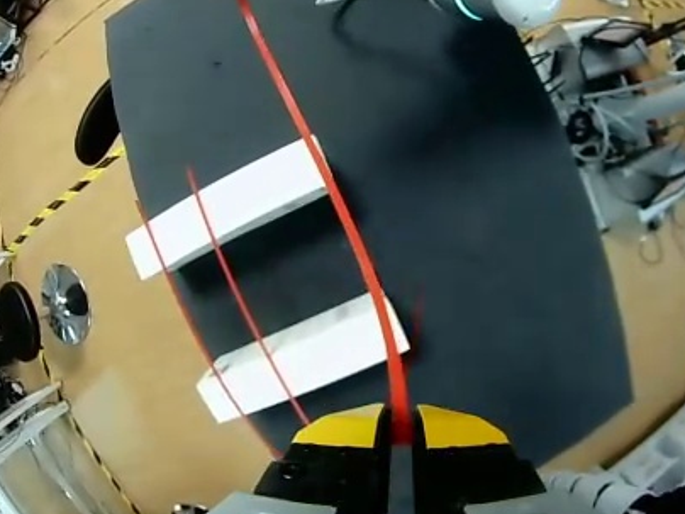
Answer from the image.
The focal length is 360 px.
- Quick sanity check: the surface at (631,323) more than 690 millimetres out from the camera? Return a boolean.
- true
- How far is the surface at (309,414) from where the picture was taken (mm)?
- About 552 millimetres from the camera.
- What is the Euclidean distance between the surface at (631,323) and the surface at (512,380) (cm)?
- About 136.3 centimetres apart.
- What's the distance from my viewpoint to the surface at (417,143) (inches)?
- About 20.0 inches.
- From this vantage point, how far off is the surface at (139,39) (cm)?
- Around 49.1 centimetres.
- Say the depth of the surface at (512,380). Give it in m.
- I'd say 0.543 metres.
